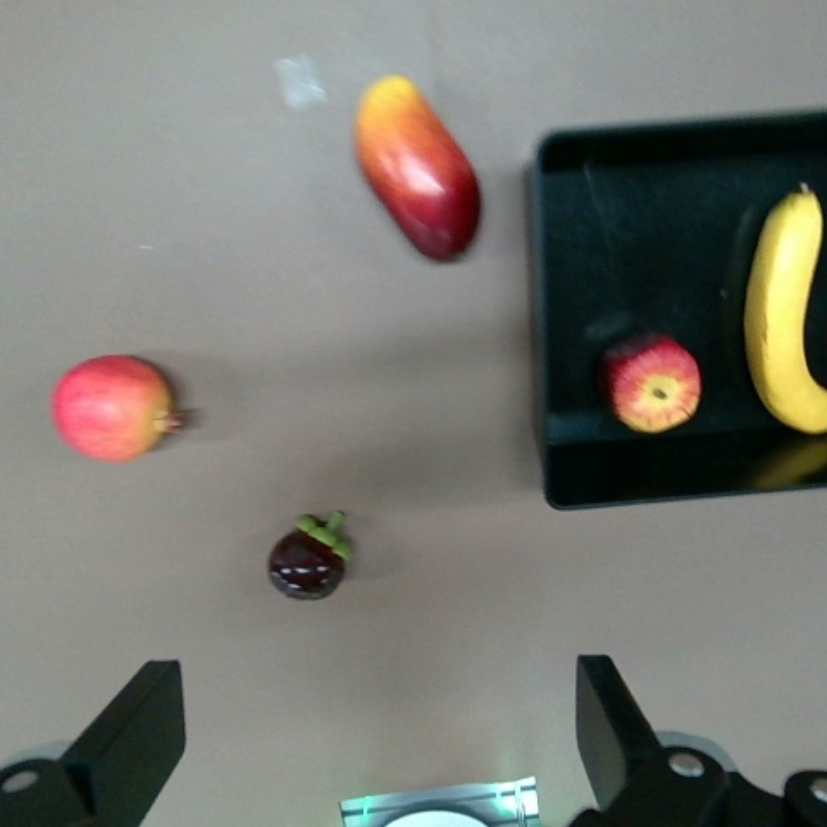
For 'the gripper does not have the yellow banana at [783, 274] on its ___ side' to be accurate in the camera view, which word goes in the blank, left or right?
=> Left.
Should a person facing the camera turn right to look at the yellow banana?
=> No.
